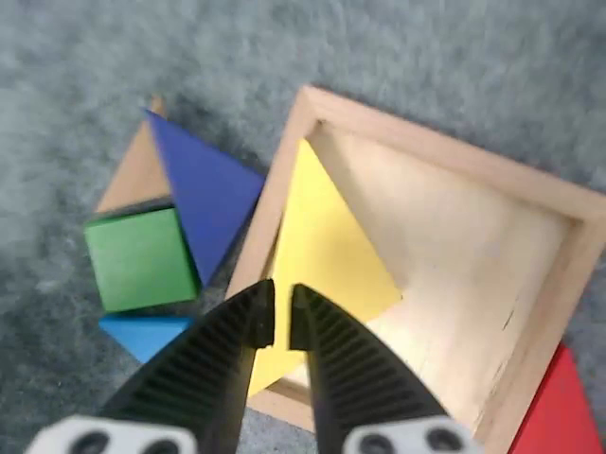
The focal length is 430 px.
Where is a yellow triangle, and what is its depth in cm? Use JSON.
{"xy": [328, 246], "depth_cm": 16.0}
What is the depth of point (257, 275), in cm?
16.3
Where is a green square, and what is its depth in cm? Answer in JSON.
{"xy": [141, 257], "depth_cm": 16.5}
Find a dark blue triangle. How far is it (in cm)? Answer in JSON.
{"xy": [204, 194], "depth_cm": 16.1}
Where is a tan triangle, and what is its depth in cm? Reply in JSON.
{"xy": [137, 175], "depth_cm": 16.9}
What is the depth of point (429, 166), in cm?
15.6
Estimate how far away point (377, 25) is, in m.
0.157
